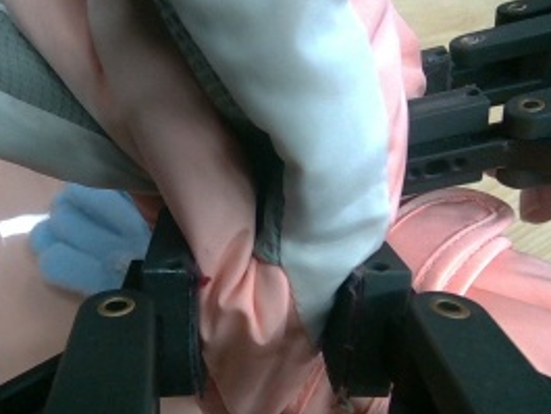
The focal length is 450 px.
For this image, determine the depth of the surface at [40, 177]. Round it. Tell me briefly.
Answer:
Approximately 0.22 meters.
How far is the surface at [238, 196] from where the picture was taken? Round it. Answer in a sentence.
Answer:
The depth is 0.08 meters.
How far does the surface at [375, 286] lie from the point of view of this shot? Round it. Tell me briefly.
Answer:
Approximately 0.08 meters.
